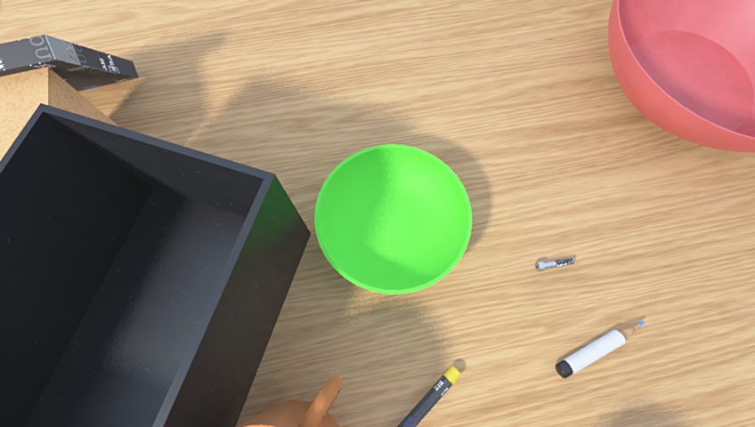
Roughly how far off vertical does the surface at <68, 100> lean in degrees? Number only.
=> 0
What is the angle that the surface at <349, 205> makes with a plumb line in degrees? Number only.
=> 56
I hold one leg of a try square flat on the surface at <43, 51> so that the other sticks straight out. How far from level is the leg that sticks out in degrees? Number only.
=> 57
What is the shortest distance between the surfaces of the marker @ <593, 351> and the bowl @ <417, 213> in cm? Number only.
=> 12
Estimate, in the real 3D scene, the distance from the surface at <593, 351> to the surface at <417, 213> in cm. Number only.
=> 18
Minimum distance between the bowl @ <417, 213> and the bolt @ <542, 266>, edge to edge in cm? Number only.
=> 7
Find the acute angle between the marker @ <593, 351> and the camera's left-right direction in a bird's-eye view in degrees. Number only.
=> 27
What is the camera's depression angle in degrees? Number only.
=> 72
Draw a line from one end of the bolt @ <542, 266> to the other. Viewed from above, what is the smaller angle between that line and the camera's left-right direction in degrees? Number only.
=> 9
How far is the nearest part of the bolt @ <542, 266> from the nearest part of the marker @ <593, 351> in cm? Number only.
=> 6
